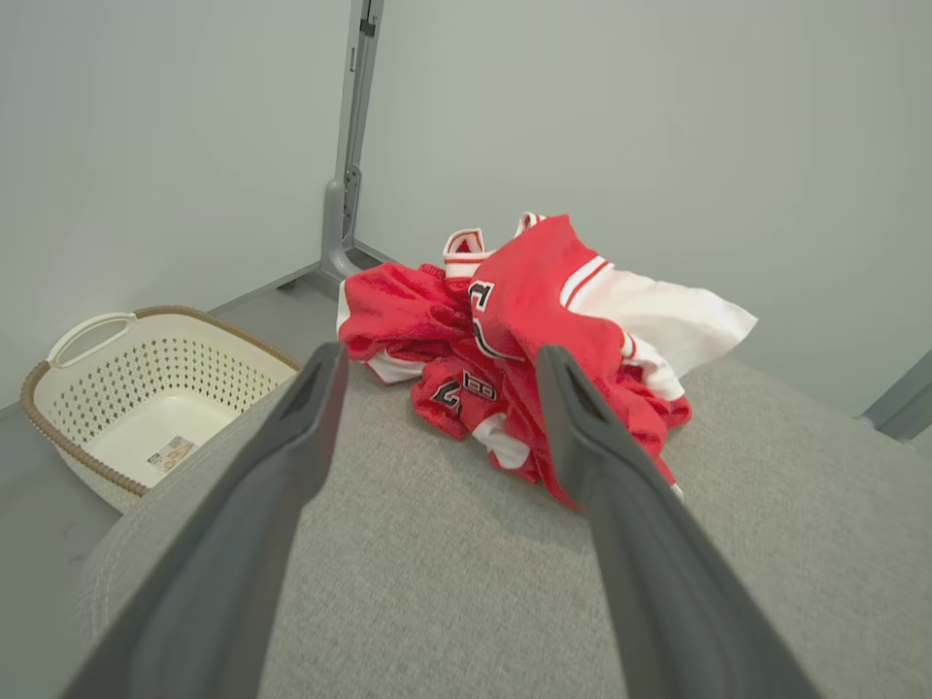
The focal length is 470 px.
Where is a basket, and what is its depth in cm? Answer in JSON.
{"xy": [140, 388], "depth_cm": 68.4}
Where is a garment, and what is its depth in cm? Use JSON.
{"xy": [518, 341], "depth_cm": 22.7}
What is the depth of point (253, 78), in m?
0.63
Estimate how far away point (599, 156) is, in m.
0.72
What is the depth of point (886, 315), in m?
0.60
